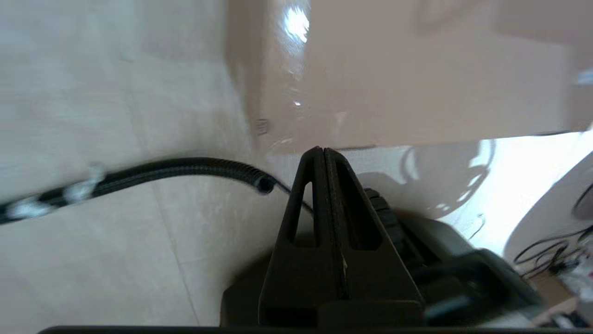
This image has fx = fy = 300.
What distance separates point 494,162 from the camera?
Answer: 51.2 centimetres
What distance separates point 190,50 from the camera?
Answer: 30.8 centimetres
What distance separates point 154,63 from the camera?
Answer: 30.4 centimetres
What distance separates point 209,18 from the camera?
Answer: 29.4 centimetres
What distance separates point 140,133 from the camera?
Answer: 34.2 centimetres
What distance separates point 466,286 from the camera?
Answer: 32.8 centimetres
